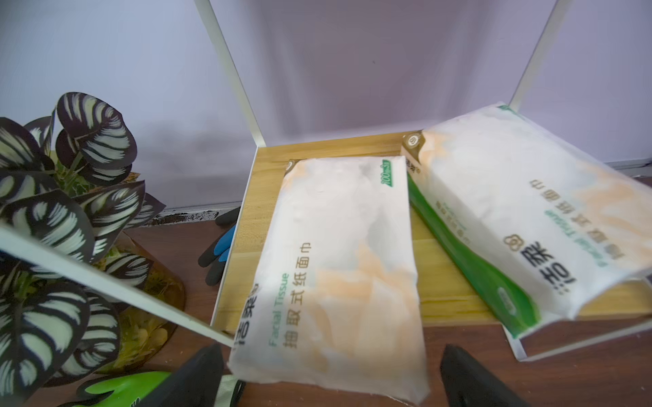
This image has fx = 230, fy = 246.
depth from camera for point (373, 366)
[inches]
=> 3.4 inches.
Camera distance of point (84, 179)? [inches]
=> 7.8 inches.
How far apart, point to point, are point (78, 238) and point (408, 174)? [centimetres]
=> 22.2 centimetres.
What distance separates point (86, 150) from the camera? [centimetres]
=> 19.7 centimetres.
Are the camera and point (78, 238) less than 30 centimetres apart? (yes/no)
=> Yes.
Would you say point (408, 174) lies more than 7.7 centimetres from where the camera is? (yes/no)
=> Yes.
